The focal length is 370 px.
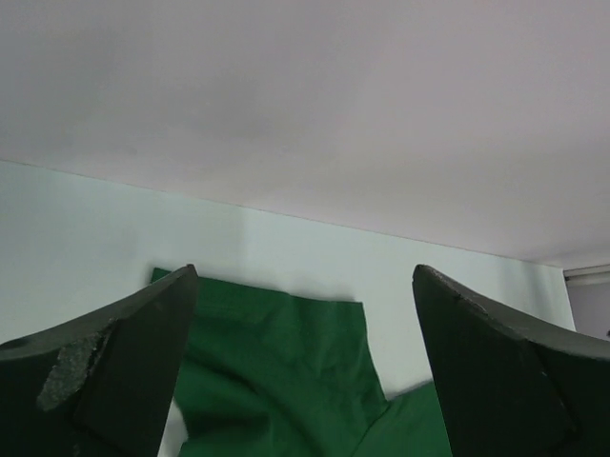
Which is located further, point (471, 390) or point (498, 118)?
point (498, 118)

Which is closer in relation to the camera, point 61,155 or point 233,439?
point 61,155

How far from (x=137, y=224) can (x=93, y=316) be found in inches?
5.28

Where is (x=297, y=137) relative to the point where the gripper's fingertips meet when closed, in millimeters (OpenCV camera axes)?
(-4, -66, 43)

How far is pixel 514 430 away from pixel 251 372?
7.20 inches

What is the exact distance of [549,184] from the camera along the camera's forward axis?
0.273m

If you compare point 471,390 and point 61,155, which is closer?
point 471,390

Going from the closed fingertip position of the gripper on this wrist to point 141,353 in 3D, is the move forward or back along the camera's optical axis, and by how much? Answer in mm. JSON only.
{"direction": "back", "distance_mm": 50}

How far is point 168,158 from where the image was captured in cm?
20.1

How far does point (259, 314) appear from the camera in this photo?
0.822 ft

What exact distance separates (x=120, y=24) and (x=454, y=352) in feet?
0.484

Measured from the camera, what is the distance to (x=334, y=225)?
1.059 ft

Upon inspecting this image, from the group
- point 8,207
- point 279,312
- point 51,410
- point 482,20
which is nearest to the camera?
point 51,410

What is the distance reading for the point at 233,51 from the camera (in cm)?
13.5

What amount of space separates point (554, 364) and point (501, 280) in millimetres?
476

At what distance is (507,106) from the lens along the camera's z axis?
0.175m

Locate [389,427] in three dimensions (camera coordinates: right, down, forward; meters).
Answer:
(0.065, 0.157, 0.296)

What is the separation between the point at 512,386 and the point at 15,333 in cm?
20.3

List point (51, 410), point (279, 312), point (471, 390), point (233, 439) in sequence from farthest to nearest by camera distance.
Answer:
point (279, 312) > point (233, 439) > point (471, 390) > point (51, 410)

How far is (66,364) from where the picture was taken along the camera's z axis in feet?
0.228

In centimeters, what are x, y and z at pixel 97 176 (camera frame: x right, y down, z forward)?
(-12.0, -3.1, 21.1)

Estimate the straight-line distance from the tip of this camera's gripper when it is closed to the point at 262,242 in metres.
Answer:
0.124

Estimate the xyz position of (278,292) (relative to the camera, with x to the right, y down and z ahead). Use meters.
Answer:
(-0.021, 0.043, 0.263)

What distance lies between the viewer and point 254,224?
0.883 feet

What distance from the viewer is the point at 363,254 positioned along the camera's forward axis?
1.099 feet

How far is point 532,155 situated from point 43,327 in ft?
0.935

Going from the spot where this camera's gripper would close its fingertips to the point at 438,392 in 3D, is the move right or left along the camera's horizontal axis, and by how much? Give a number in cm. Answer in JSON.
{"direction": "right", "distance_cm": 4.5}
